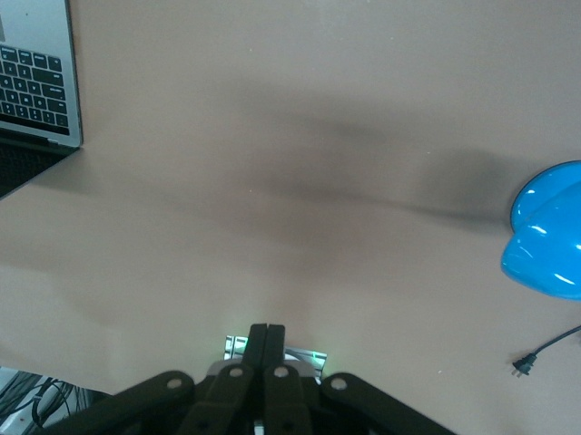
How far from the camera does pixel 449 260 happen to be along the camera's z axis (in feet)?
1.801

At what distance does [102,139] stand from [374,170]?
1.289 ft

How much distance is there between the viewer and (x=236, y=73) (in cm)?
44.6

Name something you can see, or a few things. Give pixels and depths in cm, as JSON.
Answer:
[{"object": "laptop", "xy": [34, 85], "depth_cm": 46.8}, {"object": "blue lamp", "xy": [549, 230], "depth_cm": 27.3}]

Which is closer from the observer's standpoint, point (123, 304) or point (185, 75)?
point (185, 75)

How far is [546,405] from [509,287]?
320mm

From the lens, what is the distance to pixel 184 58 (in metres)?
0.443

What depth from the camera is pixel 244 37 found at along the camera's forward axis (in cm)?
42.5

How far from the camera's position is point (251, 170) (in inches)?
19.97

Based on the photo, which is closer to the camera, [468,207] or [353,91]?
[353,91]

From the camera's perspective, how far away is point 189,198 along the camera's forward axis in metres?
0.538

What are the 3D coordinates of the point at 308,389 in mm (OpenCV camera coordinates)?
(5, 57, 118)

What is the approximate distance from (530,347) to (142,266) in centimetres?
70.2

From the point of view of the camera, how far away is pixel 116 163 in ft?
1.709

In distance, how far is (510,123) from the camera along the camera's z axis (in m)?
0.445

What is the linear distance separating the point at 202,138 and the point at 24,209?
343 millimetres

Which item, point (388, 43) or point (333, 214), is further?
point (333, 214)

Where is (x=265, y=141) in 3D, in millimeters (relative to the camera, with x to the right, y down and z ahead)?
(-37, -106, 485)
